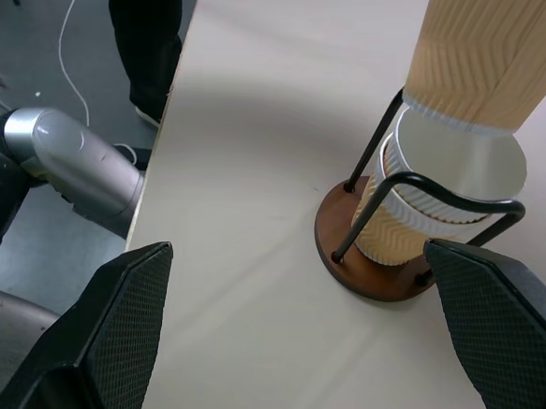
How far is pixel (160, 293) from where the picture was taken (cm)?
9.0 centimetres
If you stretched a string from pixel (482, 382) straight to pixel (541, 331), how long would it be (cm)?
2.1 centimetres
Now determine: pixel (482, 382) or pixel (46, 146), which is farther from the camera?
Pixel (46, 146)
Which is further into the scene, pixel (541, 331) or pixel (420, 96)?
Pixel (420, 96)
depth from camera for pixel (208, 226)
Answer in cm.
28.2 centimetres
Pixel (210, 314): less than 20 centimetres from camera? (Y/N)
N
distance pixel (420, 96) and pixel (160, 293)
Answer in cm.
14.6 centimetres
